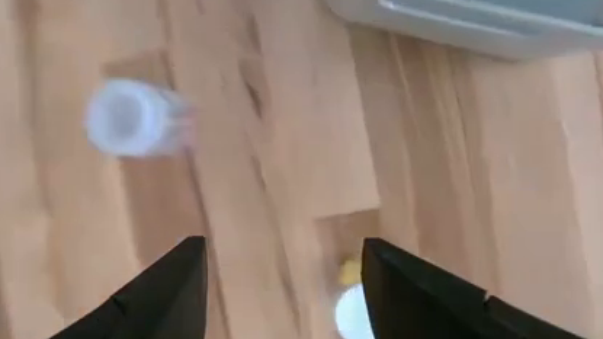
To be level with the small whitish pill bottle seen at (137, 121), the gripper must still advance 93 mm.
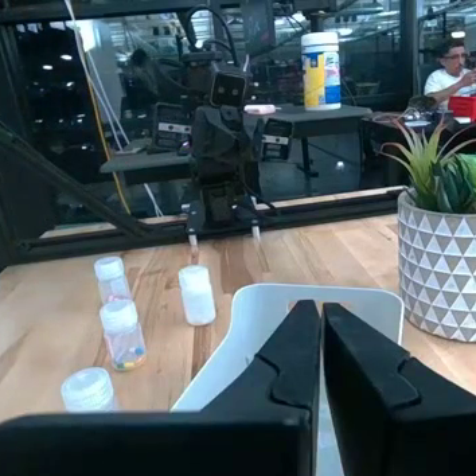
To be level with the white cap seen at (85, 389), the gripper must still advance 149 mm.
